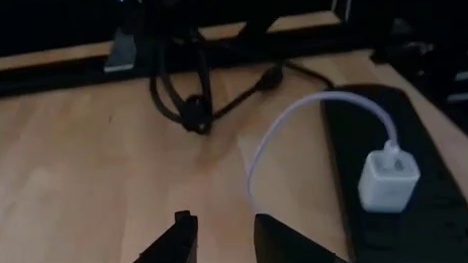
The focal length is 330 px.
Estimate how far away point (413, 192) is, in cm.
28.7
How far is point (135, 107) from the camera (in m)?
0.491
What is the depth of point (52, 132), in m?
0.469
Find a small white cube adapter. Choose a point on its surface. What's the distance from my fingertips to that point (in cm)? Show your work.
Where the fingertips would meet: at (223, 227), depth ≈ 11.0 cm
Small white cube adapter: at (390, 169), depth ≈ 26.0 cm
Forward = object depth − fingertip depth = 26.0 − 11.0 = 15.0 cm
Right of the fingertips ≈ 14.8 cm
Down from the fingertips ≈ -2.0 cm
Straight-line distance = √(forward² + right² + down²) = √(15.0² + 14.8² + (-2.0)²) = 21.2 cm
